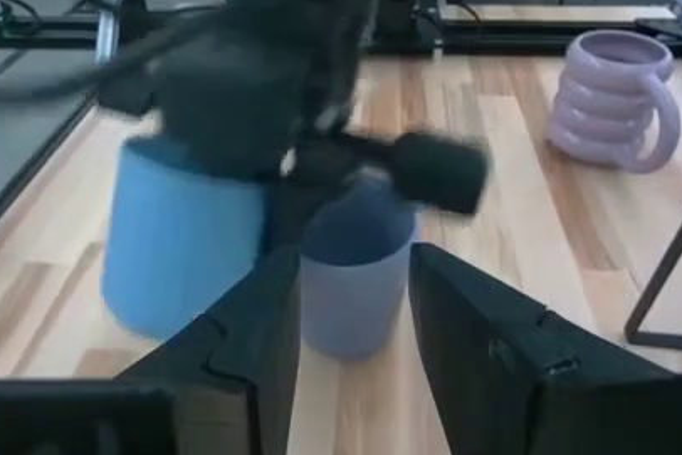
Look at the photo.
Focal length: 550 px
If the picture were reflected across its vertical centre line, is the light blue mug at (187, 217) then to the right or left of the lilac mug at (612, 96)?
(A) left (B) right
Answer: B
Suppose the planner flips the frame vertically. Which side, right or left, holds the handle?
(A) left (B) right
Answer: B
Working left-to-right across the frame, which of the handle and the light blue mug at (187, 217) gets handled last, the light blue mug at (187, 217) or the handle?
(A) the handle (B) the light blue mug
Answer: A
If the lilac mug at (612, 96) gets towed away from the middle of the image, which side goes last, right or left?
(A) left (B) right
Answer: A
